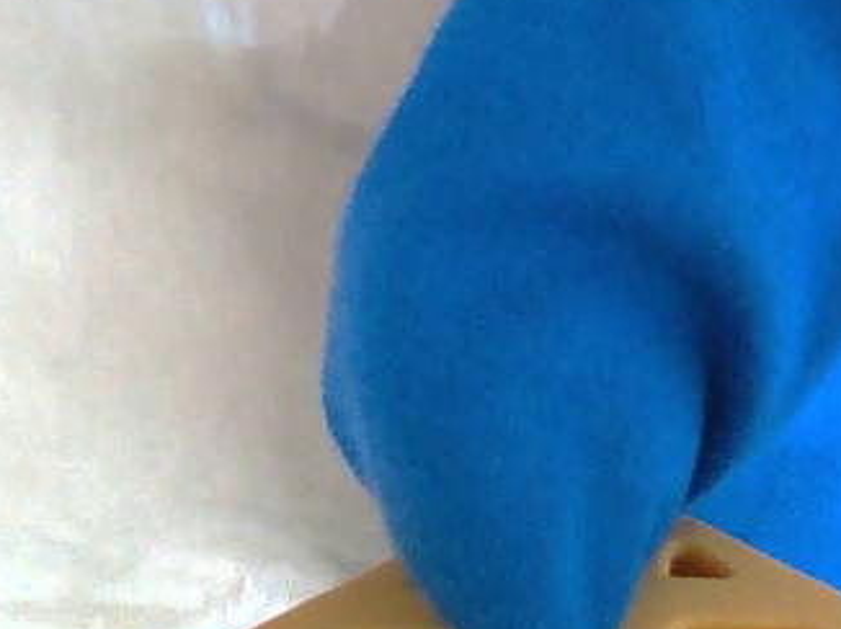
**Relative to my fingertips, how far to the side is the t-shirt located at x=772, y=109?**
right by 1.8 centimetres

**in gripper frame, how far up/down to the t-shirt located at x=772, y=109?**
up by 4.1 centimetres

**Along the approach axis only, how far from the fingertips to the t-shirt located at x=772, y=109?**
1.2 centimetres

